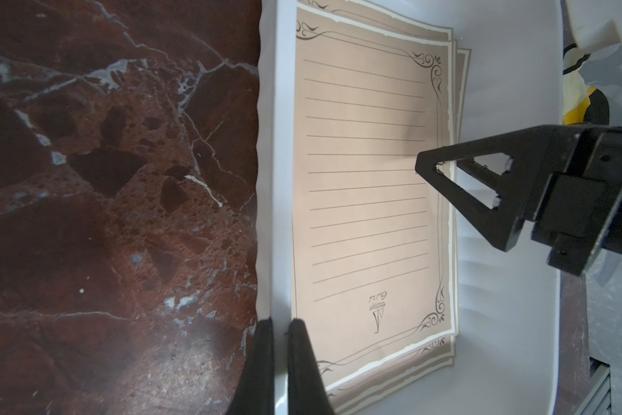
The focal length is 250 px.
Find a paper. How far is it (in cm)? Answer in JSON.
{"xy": [373, 281], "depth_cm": 19.5}
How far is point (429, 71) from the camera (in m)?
0.21
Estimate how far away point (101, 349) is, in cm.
12.7
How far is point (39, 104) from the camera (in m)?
0.12
